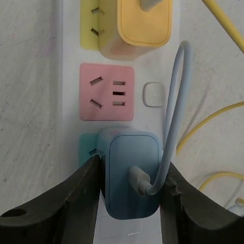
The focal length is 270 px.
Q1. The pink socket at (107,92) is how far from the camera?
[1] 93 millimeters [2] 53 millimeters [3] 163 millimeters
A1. 3

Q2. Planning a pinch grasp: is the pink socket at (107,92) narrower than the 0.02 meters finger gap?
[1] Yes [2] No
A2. 2

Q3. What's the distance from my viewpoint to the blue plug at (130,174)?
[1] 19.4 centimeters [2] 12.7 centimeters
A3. 2

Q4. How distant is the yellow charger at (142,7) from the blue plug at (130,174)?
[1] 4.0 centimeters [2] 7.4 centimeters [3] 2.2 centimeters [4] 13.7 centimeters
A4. 2

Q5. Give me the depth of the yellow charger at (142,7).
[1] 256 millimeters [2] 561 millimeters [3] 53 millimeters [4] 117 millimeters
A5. 4

